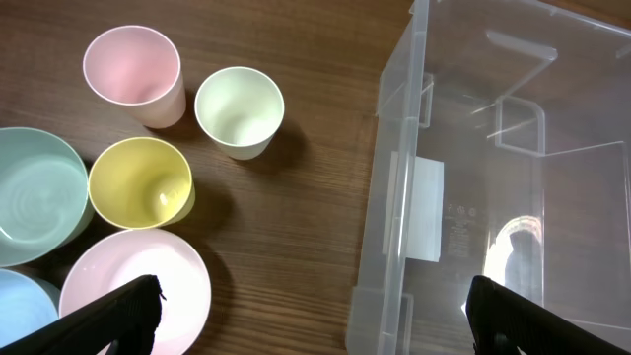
Relative to the gripper, is the container @ (498, 201) positioned on the left or the right in this image? Right
left or right: which way does the container @ (498, 201) go to reach the pink cup @ (132, 65)? Left
Taking the container @ (498, 201) as the starting point, is the pink cup @ (132, 65) up or down in the frame? Up
